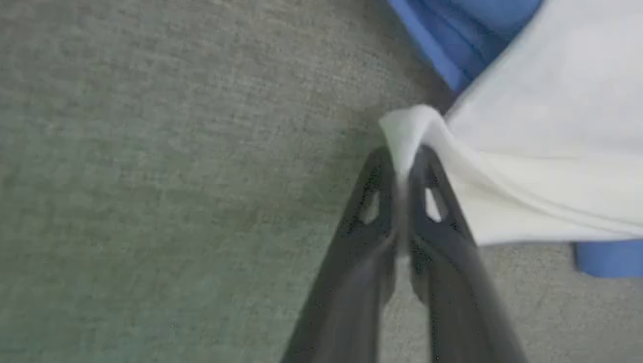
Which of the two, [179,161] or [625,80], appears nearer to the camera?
[179,161]

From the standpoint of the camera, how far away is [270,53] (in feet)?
0.336

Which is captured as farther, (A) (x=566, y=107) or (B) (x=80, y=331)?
(A) (x=566, y=107)

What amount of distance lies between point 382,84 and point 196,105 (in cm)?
4.4

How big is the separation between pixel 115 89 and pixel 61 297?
0.040 meters

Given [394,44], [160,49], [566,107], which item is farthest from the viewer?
[566,107]

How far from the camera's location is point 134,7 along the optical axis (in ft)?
0.297

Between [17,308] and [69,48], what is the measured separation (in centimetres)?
4.8

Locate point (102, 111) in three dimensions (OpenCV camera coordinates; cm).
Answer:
(-4.0, -1.3, 9.3)

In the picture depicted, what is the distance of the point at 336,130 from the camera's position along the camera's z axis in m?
0.113

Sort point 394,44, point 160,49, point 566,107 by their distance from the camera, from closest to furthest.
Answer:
point 160,49 < point 394,44 < point 566,107

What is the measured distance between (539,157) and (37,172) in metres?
0.126

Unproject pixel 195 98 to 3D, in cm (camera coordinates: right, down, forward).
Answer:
(-2.5, -1.7, 9.9)

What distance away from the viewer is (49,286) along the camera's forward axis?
0.317ft

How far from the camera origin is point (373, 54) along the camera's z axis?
113 millimetres

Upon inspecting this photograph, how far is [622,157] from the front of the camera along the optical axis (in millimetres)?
159

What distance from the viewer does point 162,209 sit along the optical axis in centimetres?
10.2

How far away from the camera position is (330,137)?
11.3 cm

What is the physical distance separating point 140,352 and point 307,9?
8.0 cm

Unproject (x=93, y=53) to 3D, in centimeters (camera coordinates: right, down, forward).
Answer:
(-4.1, -2.4, 9.0)

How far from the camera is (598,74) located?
5.47 inches

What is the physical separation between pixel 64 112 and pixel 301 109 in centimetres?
4.5
